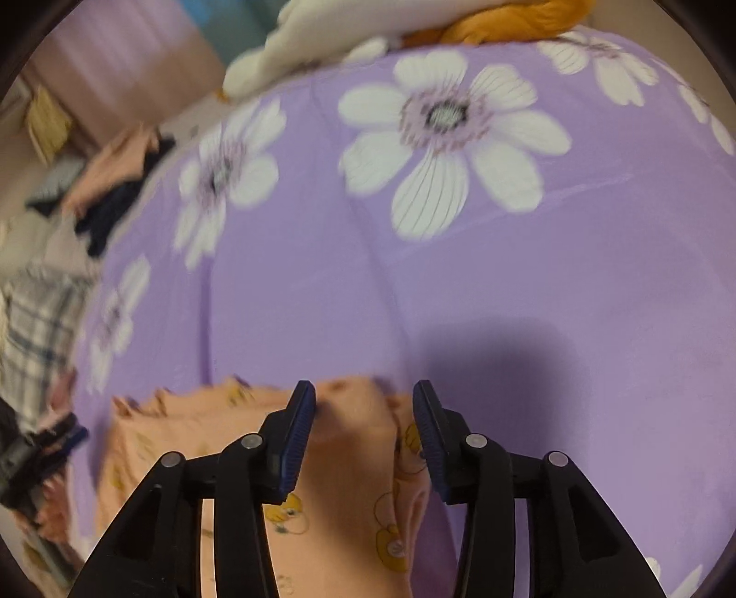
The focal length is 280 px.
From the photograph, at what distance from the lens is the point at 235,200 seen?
0.29 metres

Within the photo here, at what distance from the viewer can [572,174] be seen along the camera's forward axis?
0.16 m

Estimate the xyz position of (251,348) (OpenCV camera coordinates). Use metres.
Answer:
(-0.087, 0.024, 0.202)

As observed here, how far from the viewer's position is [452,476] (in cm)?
6.8

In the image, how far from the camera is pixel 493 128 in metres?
0.20

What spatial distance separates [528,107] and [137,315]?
0.55 metres

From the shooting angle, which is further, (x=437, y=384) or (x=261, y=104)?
(x=261, y=104)

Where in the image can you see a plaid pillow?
(41, 322)

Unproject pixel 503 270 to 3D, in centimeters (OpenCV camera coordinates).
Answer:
(8.3, -2.8, 15.9)

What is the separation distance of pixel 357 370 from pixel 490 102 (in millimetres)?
279

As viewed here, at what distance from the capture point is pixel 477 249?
0.560 feet

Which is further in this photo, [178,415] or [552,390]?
[178,415]

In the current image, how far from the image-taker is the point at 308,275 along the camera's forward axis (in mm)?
211

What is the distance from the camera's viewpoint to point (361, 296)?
18.7 centimetres

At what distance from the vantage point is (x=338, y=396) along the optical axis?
13.7 cm

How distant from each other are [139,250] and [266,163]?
0.35 metres

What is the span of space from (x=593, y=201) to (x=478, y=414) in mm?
178

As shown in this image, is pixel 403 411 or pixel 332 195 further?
pixel 332 195
